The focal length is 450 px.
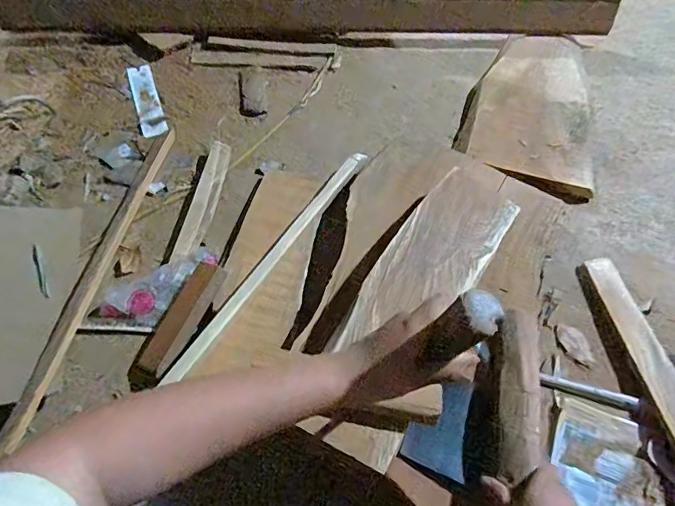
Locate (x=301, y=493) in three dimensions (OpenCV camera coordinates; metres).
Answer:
(-0.049, 0.322, 0.601)

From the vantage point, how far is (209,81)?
0.990 m

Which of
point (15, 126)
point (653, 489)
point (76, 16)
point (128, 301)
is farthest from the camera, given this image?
point (76, 16)

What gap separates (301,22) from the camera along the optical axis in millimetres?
1072

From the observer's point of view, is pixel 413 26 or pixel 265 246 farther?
pixel 413 26

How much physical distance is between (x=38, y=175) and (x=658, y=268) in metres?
1.157

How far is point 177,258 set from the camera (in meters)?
0.745

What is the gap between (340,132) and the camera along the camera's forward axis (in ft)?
3.018

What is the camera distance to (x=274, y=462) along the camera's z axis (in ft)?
2.013

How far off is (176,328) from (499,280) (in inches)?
19.80

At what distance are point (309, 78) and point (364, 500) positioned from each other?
2.721ft

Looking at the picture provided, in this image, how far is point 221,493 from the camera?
23.36 inches

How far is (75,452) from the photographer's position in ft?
0.909

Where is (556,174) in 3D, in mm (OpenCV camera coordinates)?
(395, -143, 821)

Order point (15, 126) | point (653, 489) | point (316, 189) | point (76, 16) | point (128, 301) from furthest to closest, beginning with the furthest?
point (76, 16) → point (15, 126) → point (316, 189) → point (128, 301) → point (653, 489)

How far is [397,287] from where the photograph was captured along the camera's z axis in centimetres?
60.8

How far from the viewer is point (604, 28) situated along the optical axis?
3.480ft

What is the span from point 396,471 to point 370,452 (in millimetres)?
85

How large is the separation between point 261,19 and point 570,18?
730 millimetres

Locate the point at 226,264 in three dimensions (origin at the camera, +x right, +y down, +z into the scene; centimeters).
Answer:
(-18.4, 1.8, 73.0)

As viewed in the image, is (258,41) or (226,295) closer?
(226,295)

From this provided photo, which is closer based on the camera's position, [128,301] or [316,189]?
[128,301]

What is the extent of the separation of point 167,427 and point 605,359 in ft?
2.124
